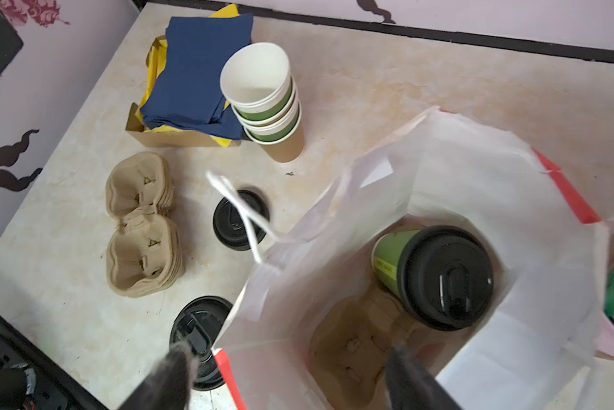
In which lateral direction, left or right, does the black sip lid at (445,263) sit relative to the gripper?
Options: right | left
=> right
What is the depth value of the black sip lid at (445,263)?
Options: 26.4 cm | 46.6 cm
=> 26.4 cm
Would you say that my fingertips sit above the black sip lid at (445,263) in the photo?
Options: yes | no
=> no
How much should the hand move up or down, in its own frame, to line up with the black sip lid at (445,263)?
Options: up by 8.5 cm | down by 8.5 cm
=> down by 8.5 cm
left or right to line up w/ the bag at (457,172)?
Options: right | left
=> right
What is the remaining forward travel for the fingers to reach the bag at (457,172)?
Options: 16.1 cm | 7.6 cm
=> 16.1 cm
